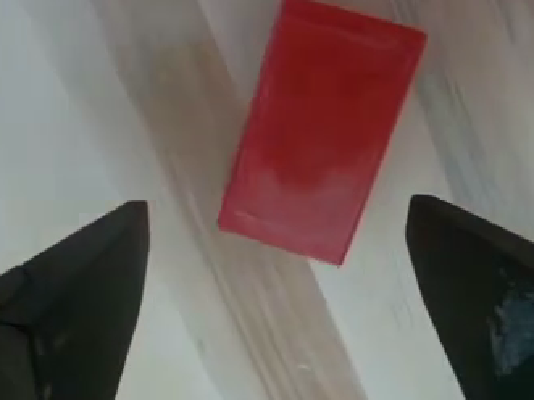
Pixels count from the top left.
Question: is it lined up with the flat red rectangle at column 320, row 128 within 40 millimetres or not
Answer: yep

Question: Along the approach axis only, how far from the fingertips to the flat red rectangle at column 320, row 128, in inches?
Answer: ~0.7 inches

